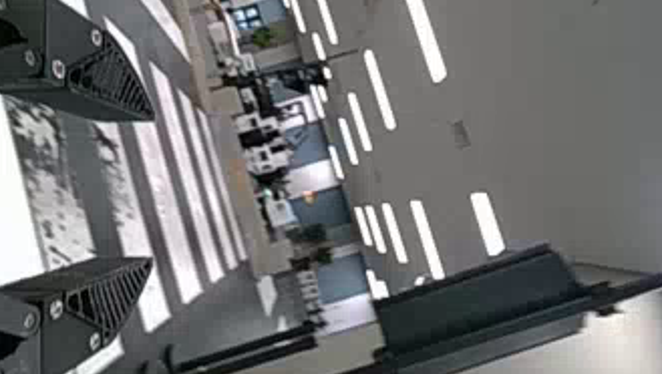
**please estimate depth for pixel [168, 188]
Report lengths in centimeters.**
346.8

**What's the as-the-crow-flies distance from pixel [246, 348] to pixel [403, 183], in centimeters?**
470.8

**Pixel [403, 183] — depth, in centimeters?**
681.3

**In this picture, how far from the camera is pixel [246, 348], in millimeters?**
2492

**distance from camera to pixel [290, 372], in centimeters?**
226.6

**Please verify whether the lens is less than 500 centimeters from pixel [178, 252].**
yes

